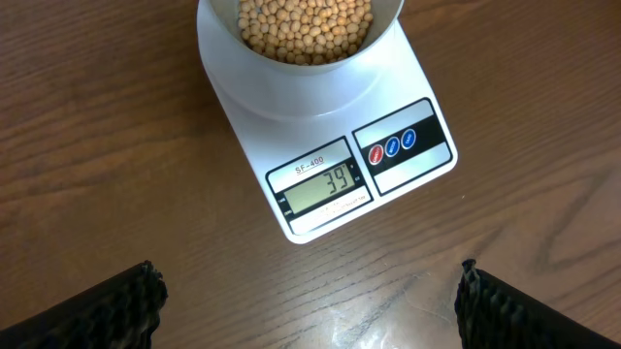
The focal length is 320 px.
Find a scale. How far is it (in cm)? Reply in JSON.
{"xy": [290, 126], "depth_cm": 23.5}
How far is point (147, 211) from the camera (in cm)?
24.8
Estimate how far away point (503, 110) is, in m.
0.272
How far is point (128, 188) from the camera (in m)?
0.248
